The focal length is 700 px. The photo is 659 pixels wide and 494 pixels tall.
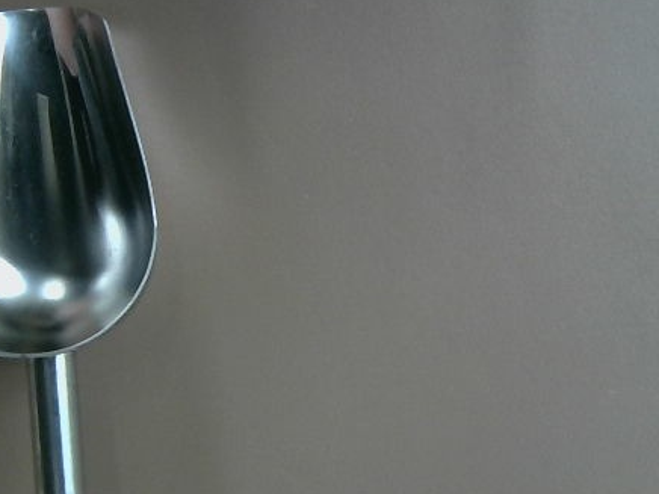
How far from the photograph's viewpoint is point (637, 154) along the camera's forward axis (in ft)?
1.062

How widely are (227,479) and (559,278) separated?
0.186 metres

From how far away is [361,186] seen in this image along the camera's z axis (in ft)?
1.058

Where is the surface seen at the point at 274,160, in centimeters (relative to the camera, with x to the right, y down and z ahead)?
(-2.5, -3.9, 32.0)

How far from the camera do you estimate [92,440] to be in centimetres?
33.3

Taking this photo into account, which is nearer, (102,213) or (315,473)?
(102,213)

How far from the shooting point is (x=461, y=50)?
317 millimetres

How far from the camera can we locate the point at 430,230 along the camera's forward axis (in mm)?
325

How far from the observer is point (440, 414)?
0.335 metres

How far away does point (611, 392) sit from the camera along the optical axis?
336mm

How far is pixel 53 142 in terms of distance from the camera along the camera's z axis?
11.92 inches

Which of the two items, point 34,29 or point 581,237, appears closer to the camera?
point 34,29

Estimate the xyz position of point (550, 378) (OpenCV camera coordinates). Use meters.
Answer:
(0.107, 0.064, 0.334)

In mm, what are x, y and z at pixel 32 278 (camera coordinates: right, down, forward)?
(-127, 14, 302)

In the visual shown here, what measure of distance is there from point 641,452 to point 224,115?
0.848ft

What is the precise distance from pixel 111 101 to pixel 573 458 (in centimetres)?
27.2

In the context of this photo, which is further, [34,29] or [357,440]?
[357,440]

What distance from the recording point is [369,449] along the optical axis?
1.102ft

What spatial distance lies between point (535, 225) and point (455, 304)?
0.173ft

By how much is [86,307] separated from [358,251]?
122 mm

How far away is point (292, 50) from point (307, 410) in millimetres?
167
